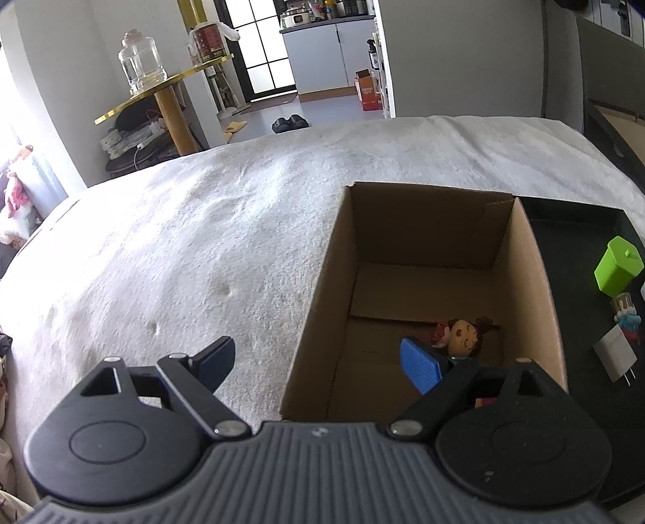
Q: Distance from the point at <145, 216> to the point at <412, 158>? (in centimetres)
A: Around 50.9 cm.
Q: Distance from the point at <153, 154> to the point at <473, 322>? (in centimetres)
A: Around 139.2 cm.
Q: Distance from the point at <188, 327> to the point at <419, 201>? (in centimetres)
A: Around 25.4 cm.
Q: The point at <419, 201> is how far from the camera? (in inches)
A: It's roughly 9.1 in from the lens.
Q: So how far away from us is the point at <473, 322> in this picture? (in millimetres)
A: 219 mm from the camera.
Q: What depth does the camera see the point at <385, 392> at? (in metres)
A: Somewhere near 0.199 m.
